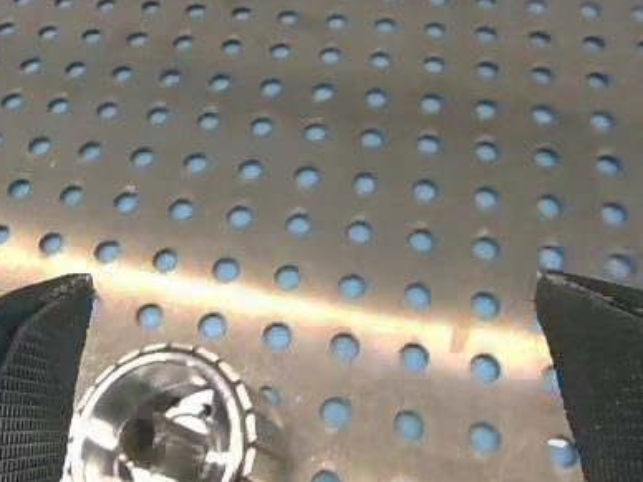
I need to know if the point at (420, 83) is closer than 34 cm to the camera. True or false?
True.

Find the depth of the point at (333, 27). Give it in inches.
11

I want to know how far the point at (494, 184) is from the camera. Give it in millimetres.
239

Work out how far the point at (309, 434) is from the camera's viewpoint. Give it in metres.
0.19

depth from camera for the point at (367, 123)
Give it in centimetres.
25

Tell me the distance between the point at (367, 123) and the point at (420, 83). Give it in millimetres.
29

